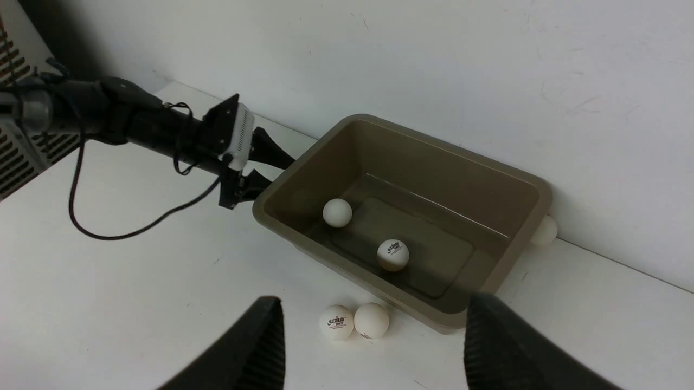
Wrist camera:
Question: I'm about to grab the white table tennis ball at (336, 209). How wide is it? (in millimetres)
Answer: Best guess: 40 mm.

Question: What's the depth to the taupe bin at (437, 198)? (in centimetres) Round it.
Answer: 69 cm.

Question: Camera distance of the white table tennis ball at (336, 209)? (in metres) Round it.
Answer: 0.66 m.

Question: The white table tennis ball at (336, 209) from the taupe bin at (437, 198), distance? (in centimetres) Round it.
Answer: ~14 cm

